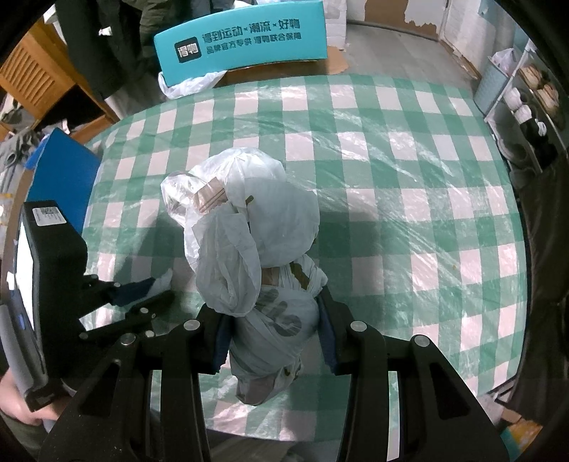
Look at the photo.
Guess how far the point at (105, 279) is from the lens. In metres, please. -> About 0.207 m.
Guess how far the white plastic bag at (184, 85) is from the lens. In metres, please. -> About 0.361 m.
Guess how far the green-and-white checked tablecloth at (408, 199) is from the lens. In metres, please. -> About 0.191 m.
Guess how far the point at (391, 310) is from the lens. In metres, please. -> About 0.167 m.
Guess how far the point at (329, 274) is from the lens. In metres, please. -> About 0.188 m.
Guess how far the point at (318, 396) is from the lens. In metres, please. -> About 0.142 m.
